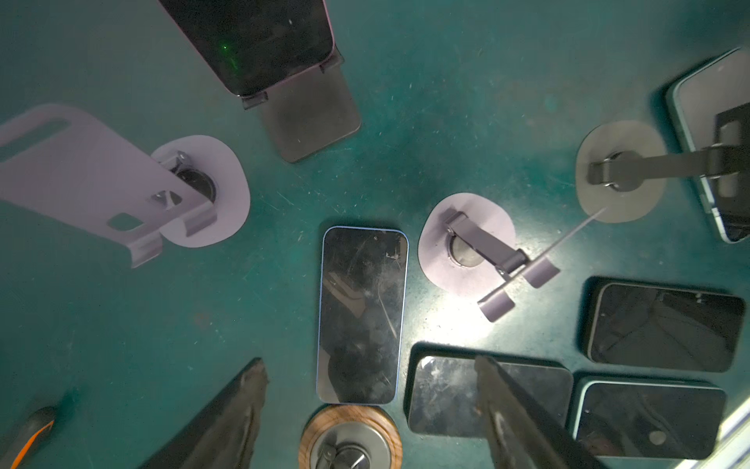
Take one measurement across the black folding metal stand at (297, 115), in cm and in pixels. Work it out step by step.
True size ~ 7.4 cm
Edge pixels: (266, 132), (349, 89)
Size in pixels = sqrt((349 - 266)**2 + (132 - 89)**2) = 93 px
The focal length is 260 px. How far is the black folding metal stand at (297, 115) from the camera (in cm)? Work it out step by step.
Depth = focal length * true size / size in pixels = 260 * 7.4 / 93 = 20.7 cm
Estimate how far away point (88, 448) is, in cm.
23.1
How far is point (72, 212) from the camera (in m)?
0.128
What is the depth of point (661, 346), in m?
0.252
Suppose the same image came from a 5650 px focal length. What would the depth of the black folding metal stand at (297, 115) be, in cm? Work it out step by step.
Depth = focal length * true size / size in pixels = 5650 * 7.4 / 93 = 449.6 cm
